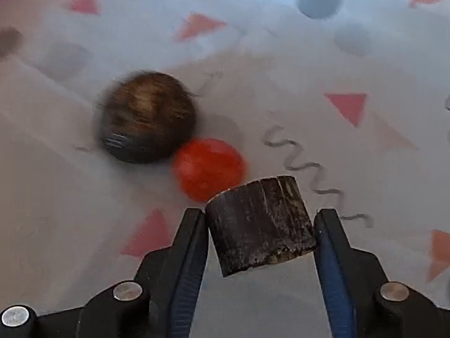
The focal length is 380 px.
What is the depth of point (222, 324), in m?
0.136
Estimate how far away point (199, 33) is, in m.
0.229
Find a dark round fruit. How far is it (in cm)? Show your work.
Pixel: (145, 117)
Opposite edges: (109, 153), (182, 85)
Size in pixels = sqrt((182 - 109)^2 + (153 - 85)^2) = 100 px
Actual size: about 4.6 cm
Distance from the camera = focal length * actual size / size in pixels = 380 * 4.6 / 100 = 17.5 cm
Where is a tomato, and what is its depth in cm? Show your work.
Pixel: (207, 167)
Opposite edges: (178, 182), (237, 150)
Size in pixels = sqrt((237 - 178)^2 + (182 - 150)^2) = 67 px
Actual size: about 2.9 cm
Distance from the camera = focal length * actual size / size in pixels = 380 * 2.9 / 67 = 16.4 cm
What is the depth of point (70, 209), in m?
0.154
